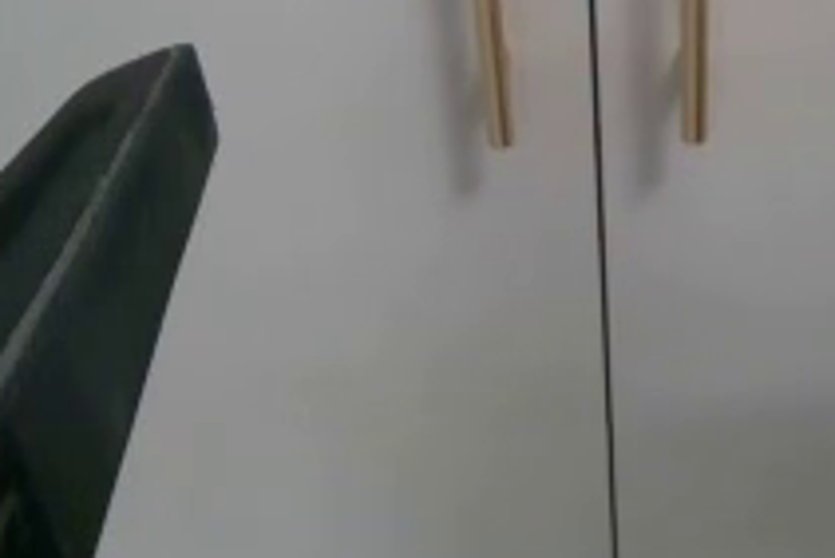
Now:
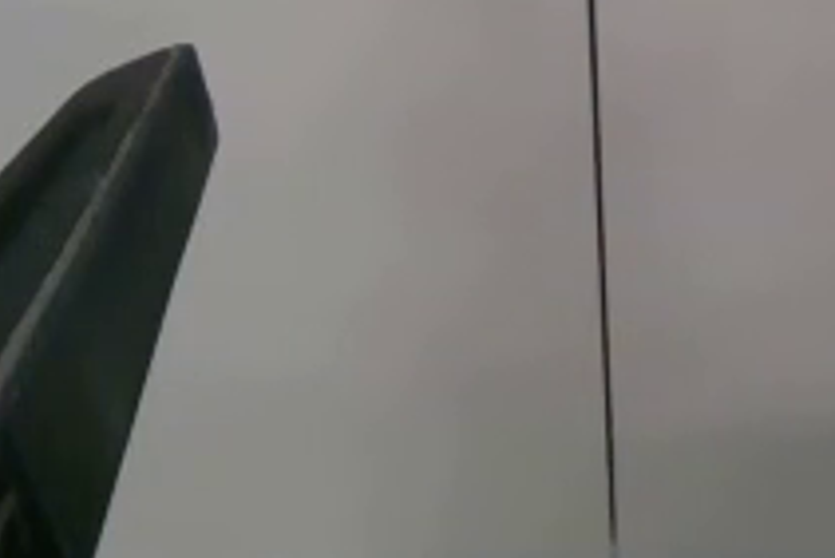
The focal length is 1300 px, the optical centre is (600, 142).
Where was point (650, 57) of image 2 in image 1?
[654, 293]
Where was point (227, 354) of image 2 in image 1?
[272, 529]
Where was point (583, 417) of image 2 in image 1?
out of view
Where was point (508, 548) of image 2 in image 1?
out of view
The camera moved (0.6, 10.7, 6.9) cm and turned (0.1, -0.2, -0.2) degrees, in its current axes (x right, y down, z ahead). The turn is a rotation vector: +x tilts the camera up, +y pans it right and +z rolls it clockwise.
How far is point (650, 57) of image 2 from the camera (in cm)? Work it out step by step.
In image 1: (654, 293)
Lens distortion: small
Corrected for the turn = (654, 293) rotated by (-0.1, 0.2, 0.2) degrees = (658, 296)
Shift in y = 296 - 57 = 239 px
Pixels from centre = 296 - 142 = 154 px
Depth = (focal length * move down - pixels from centre * move ahead) / shift = (1300 * 10.7 - 154 * 6.9) / 239 = (13910 - 1062.6) / 239 = 12847.4 / 239 = 53.8 cm
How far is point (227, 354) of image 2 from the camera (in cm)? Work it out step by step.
In image 1: (272, 529)
Lens distortion: small
Corrected for the turn = (272, 529) rotated by (-0.1, 0.2, 0.2) degrees = (275, 530)
Shift in y = 530 - 354 = 176 px
Pixels from centre = 530 - 142 = 388 px
Depth = (focal length * move down - pixels from centre * move ahead) / shift = (1300 * 10.7 - 388 * 6.9) / 176 = (13910 - 2677.2) / 176 = 11232.8 / 176 = 63.8 cm
